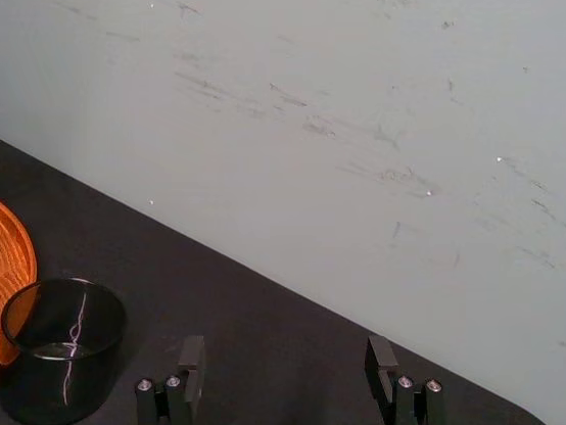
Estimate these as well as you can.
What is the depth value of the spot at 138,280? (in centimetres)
35.6
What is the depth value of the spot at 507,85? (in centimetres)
32.5
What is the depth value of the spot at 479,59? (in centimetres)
32.6
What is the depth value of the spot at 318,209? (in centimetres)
40.2
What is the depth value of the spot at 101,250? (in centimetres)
37.4
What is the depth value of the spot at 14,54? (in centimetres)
45.2
